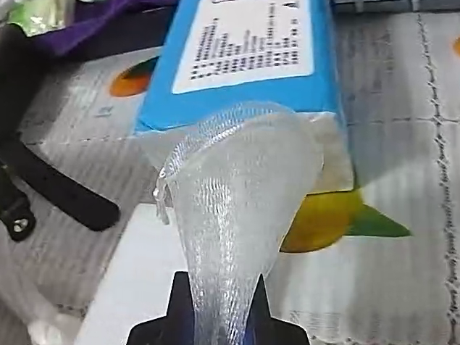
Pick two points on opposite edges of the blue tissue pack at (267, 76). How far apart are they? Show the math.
Real span ≈ 8.7 cm
Endpoints: (146, 92), (336, 67)
Span in pixels = √((336 - 146)² + (92 - 67)²) = 192 px
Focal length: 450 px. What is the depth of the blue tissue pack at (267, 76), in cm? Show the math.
Distance = focal length · real span / span in pixels = 450 · 8.7 / 192 = 20.4 cm
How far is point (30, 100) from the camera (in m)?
0.362
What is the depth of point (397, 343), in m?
0.149
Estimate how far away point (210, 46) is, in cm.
21.4
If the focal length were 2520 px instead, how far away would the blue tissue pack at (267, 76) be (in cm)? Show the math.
Distance = focal length · real span / span in pixels = 2520 · 8.7 / 192 = 114.2 cm
